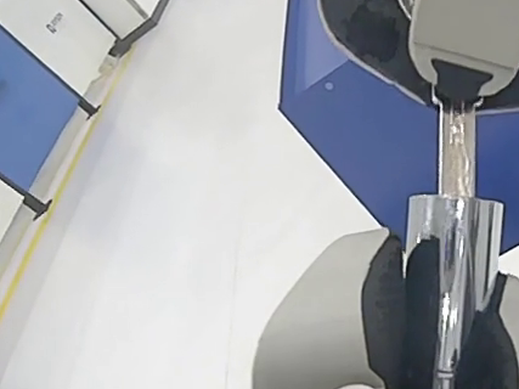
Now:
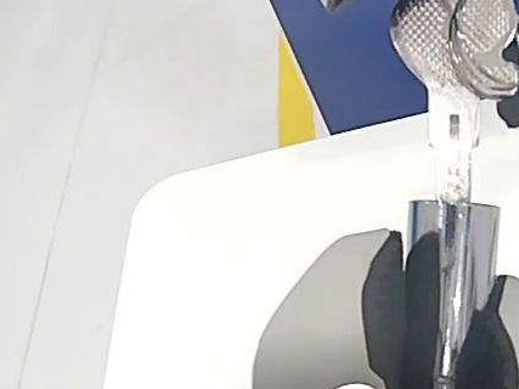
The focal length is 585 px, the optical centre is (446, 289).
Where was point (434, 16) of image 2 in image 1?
moved
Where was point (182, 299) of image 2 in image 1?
out of view
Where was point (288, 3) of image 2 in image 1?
[363, 182]
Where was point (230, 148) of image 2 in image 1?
hidden
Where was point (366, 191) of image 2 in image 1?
hidden
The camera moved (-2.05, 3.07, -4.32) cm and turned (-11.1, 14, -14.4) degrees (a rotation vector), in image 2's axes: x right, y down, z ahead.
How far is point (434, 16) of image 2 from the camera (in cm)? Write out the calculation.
In image 1: it moved, so can't triangulate
Estimated depth ~ 11.3 cm
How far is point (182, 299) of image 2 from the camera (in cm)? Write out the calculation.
In image 1: out of view, so can't triangulate
Estimated depth ~ 53.8 cm
